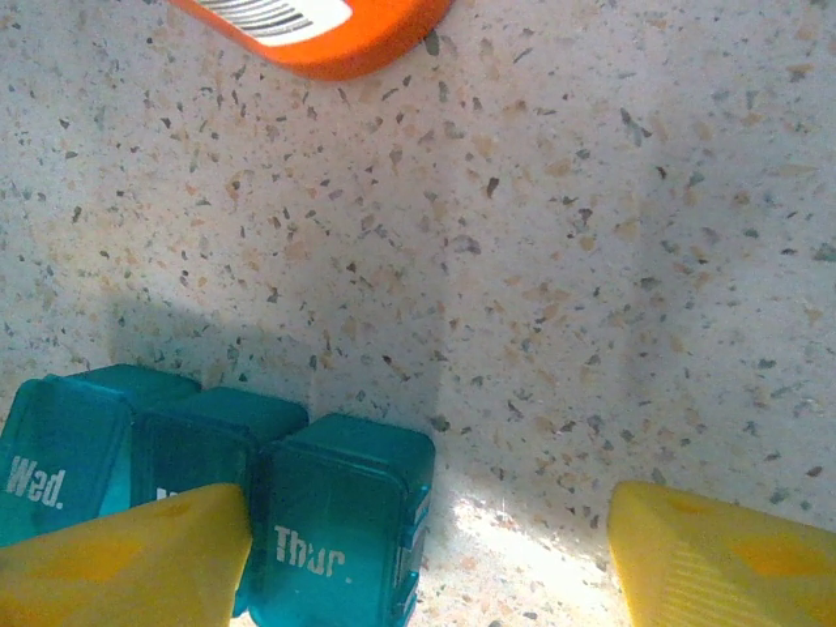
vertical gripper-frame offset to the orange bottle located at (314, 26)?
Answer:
up by 7.8cm
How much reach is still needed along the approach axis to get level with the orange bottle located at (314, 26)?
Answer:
approx. 2.1cm
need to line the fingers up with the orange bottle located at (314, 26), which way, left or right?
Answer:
left
